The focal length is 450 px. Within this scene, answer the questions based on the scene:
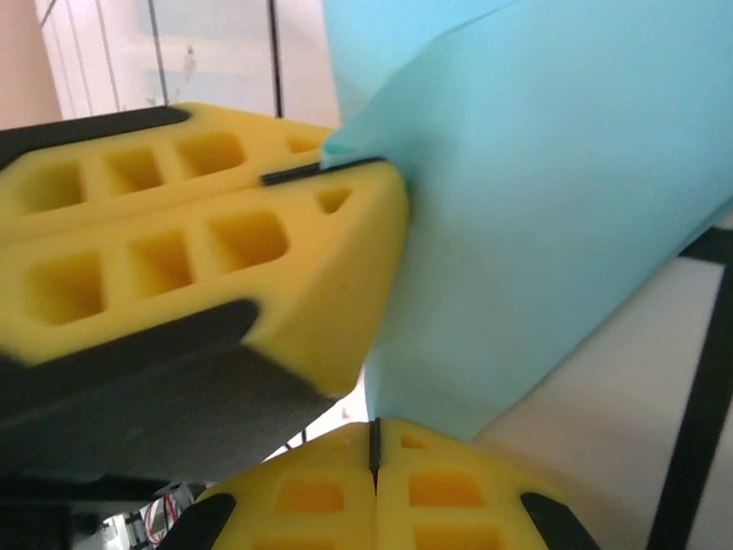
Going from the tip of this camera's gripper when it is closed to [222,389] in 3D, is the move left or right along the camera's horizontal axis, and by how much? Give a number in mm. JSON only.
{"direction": "left", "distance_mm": 21}

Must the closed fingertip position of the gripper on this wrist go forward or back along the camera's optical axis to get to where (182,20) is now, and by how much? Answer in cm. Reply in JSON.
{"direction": "forward", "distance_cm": 6.0}

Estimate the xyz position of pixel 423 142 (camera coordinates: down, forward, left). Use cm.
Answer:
(-2.3, 7.6, -1.0)

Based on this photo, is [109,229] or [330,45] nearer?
[109,229]

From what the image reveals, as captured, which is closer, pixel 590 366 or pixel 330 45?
pixel 590 366

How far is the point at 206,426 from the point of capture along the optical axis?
0.07 meters

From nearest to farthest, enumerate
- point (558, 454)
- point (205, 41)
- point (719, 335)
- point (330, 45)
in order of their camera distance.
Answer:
point (719, 335)
point (558, 454)
point (330, 45)
point (205, 41)

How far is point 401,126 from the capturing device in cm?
7.5

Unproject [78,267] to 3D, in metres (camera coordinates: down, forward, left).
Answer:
(-0.002, 0.060, 0.039)

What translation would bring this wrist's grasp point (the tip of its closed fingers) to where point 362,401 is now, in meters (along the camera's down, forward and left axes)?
(-0.004, 0.022, 0.003)

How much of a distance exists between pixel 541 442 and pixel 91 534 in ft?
0.29

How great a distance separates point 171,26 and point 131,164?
0.393 feet

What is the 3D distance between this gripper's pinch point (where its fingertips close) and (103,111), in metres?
0.31

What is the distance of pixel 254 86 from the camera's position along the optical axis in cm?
12.3

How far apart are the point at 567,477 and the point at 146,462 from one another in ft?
0.21

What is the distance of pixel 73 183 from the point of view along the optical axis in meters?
0.07

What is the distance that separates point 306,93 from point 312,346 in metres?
0.07

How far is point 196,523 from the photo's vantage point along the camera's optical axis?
0.188 feet

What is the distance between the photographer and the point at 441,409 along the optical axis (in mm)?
90

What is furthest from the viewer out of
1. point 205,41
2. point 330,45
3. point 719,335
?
point 205,41

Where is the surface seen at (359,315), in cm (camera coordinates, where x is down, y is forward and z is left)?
(0.6, 7.4, 0.1)

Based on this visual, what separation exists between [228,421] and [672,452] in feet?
0.20

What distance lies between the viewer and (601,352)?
0.06m

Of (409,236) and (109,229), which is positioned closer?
(109,229)

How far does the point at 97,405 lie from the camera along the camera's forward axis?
0.05 metres

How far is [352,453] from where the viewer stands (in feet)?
0.25

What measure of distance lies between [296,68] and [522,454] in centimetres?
9.4
